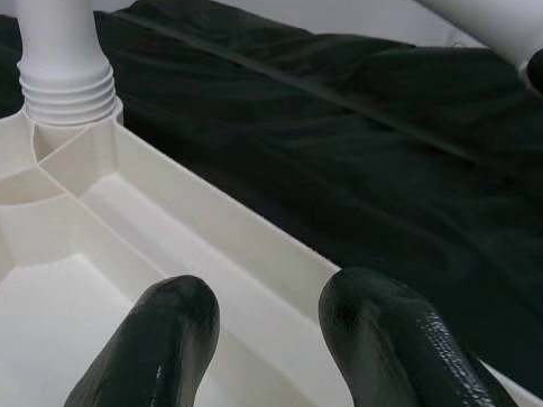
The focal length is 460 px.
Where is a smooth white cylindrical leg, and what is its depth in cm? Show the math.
Pixel: (66, 73)
Edge pixels: (19, 63), (100, 50)
Size in pixels = sqrt((100 - 19)^2 + (63 - 50)^2) = 82 px
Physical size: about 4.1 cm
Depth = focal length * physical size / size in pixels = 460 * 4.1 / 82 = 23.0 cm
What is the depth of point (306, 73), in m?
0.392
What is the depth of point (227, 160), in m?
0.269
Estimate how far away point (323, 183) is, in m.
0.261
